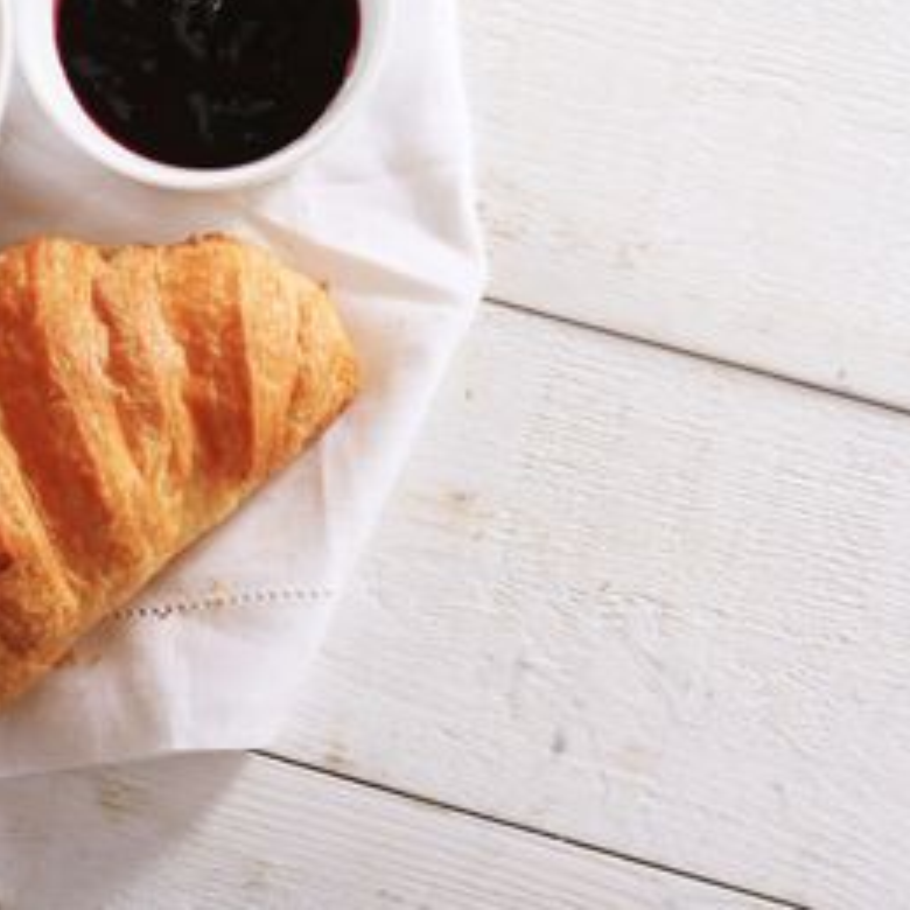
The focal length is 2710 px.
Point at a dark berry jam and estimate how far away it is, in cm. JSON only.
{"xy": [208, 22], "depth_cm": 53.7}
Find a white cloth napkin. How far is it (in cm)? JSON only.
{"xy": [40, 183], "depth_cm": 57.4}
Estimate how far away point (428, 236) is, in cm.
57.5
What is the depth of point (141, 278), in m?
0.543
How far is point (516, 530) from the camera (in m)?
0.590
